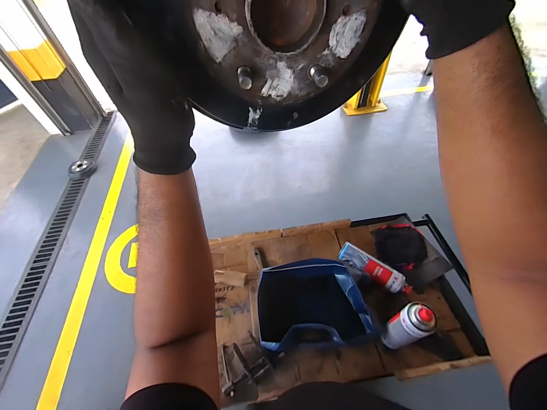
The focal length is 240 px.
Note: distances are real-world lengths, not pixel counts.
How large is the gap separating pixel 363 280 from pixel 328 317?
210 millimetres

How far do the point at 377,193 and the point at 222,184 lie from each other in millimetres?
1514

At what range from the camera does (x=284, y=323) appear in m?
0.78

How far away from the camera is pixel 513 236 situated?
211 millimetres

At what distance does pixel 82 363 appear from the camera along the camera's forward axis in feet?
4.91

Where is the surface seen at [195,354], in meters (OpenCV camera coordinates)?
(-0.088, 0.168, 0.273)

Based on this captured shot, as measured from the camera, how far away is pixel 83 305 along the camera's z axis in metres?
1.65

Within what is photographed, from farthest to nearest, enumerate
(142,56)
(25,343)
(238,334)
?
(25,343) → (238,334) → (142,56)

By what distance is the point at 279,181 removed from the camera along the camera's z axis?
2330 millimetres

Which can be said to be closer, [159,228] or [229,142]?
[159,228]

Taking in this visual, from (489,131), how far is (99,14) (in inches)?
11.01

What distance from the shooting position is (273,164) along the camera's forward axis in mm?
2483

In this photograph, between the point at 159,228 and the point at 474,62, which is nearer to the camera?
the point at 474,62

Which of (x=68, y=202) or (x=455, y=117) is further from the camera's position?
(x=68, y=202)

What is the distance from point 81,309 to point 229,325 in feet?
4.91

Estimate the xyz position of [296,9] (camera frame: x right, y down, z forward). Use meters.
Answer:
(0.019, -0.165, 0.204)

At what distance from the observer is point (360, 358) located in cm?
65.4

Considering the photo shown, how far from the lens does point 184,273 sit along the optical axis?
0.27 m

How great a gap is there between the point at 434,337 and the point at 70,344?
197.2 cm

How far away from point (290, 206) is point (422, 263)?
143.7 centimetres

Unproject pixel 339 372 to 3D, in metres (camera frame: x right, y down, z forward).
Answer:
(0.177, 0.450, 0.649)

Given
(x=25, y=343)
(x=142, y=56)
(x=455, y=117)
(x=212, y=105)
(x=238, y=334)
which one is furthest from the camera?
(x=25, y=343)

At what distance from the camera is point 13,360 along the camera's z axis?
58.45 inches
